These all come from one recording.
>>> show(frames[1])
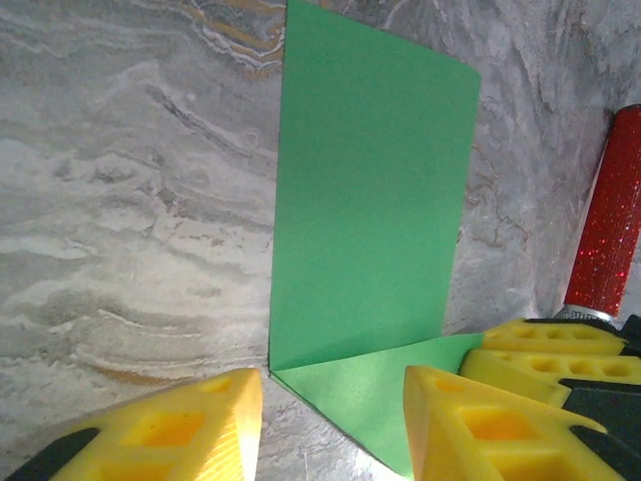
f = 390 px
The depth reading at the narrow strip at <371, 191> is 0.130 metres.
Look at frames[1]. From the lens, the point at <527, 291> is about 0.277 metres away.
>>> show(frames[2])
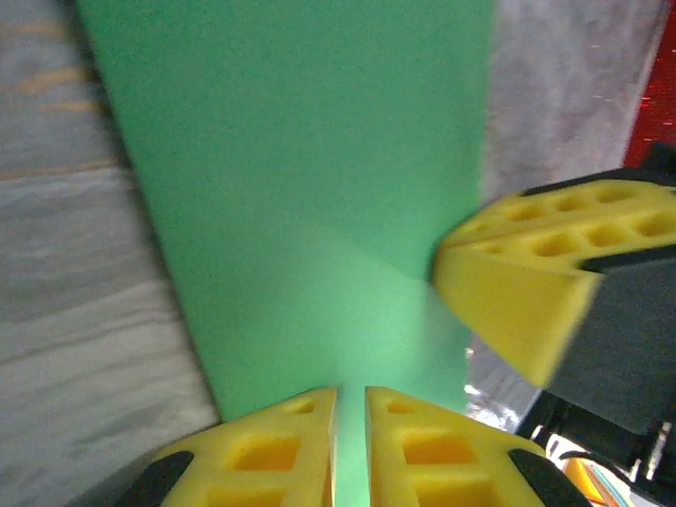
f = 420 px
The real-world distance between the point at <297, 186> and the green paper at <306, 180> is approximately 0.002 metres.
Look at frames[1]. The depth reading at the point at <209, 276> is 0.094 metres.
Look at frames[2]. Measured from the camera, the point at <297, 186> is 0.073 metres away.
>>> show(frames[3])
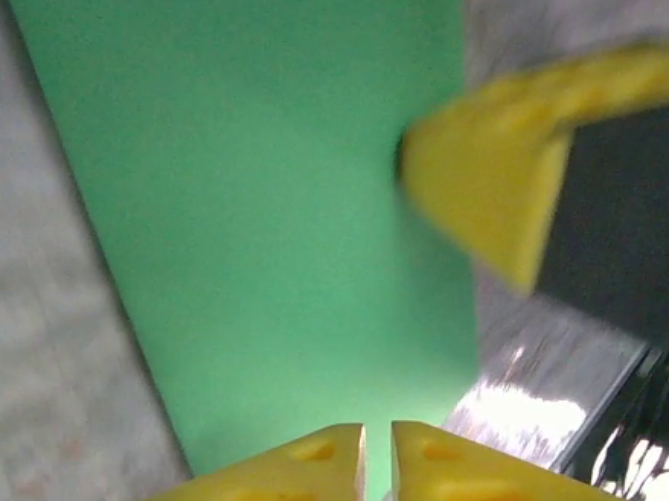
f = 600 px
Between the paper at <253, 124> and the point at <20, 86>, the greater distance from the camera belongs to the paper at <253, 124>.
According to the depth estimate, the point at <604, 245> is 0.115 metres from the camera.
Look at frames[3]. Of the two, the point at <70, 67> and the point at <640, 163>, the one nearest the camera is the point at <70, 67>.
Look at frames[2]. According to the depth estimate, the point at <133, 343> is 0.059 metres from the camera.
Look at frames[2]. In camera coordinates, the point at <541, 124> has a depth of 0.154 metres.
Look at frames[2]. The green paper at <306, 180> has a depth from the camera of 0.074 metres.
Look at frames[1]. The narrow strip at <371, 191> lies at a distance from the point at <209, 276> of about 0.061 metres.
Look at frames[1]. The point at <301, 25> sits 0.097 metres from the camera.
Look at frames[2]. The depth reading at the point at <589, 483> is 0.666 metres.
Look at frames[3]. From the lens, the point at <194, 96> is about 0.098 metres away.
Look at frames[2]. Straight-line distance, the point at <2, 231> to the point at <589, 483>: 0.849 metres.
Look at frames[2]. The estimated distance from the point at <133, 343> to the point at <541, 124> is 0.154 metres.
